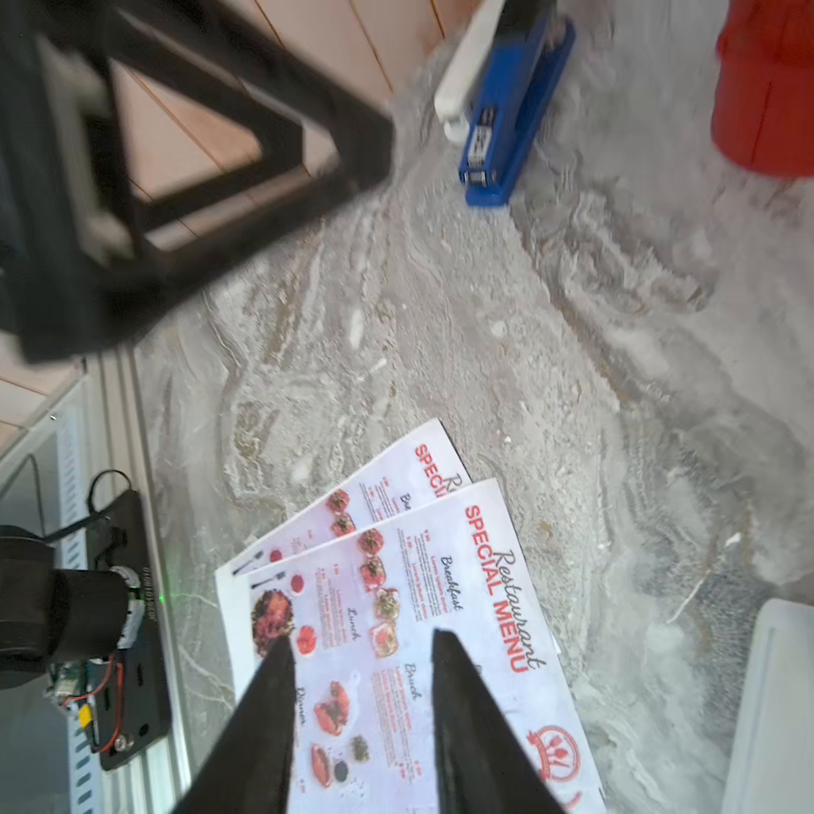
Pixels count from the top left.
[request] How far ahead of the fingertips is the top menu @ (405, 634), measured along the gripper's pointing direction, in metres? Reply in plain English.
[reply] Along the tool axis, the top menu @ (405, 634) sits beyond the tool tip by 0.12 m.
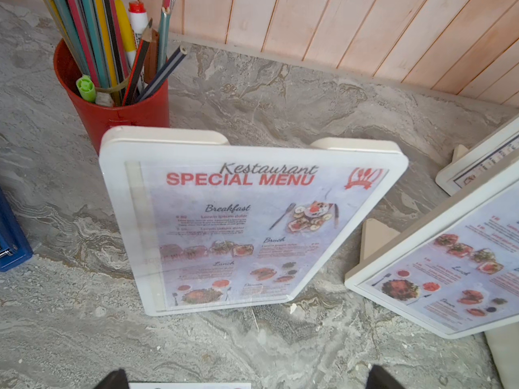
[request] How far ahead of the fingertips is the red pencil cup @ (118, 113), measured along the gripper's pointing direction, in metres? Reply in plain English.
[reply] Along the tool axis, the red pencil cup @ (118, 113) sits beyond the tool tip by 0.18 m.
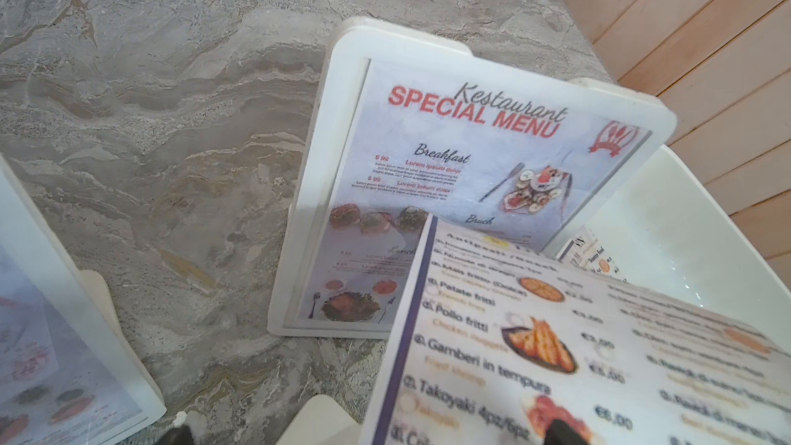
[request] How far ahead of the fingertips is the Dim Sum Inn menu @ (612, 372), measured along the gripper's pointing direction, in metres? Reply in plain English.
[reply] Along the tool axis, the Dim Sum Inn menu @ (612, 372) sits beyond the tool tip by 0.03 m.
